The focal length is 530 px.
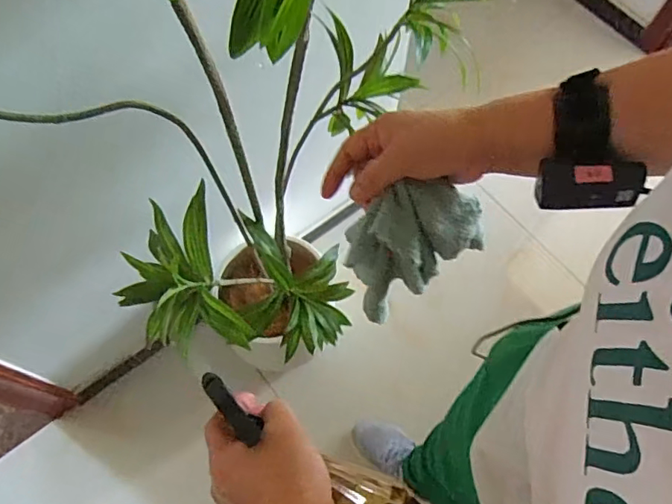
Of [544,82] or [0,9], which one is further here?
[544,82]

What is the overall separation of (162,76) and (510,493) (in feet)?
1.95

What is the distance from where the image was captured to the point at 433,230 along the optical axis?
0.45m

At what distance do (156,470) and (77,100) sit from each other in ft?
3.15

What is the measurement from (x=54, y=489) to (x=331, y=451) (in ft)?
2.07

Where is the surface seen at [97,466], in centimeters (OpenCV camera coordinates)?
(-56.2, 50.4, 125.0)

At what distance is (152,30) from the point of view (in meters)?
0.61

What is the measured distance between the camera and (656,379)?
0.704ft

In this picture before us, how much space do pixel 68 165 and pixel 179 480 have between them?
905 mm

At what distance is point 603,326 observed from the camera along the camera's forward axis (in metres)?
0.25

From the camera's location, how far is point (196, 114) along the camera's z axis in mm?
719

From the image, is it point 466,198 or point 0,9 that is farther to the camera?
point 0,9

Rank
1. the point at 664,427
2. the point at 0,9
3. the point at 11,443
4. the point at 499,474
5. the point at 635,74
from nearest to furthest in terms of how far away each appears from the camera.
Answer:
the point at 664,427, the point at 635,74, the point at 499,474, the point at 0,9, the point at 11,443

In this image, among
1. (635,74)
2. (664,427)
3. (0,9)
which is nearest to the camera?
(664,427)

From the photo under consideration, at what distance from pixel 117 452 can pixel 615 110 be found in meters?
1.30

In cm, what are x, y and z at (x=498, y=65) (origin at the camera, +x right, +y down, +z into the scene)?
(57.2, -65.6, 186.7)

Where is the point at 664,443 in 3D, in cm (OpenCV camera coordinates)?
(12.6, 7.3, 20.4)

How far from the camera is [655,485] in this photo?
203mm

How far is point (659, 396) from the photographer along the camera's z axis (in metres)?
0.21

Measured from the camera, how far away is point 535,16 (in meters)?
1.83

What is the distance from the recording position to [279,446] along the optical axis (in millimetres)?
362

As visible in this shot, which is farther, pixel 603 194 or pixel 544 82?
pixel 544 82

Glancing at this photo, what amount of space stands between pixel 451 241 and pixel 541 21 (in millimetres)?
1698
